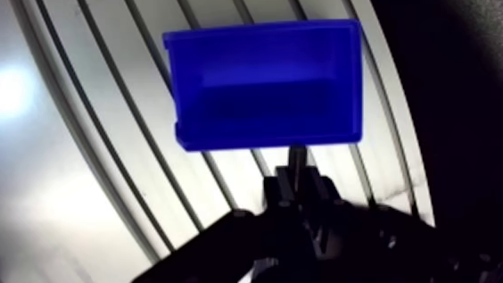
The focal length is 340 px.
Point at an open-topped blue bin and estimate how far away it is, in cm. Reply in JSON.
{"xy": [265, 82], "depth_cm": 33.9}
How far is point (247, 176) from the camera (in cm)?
37.5
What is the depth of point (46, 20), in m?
0.335
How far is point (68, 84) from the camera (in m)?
0.357
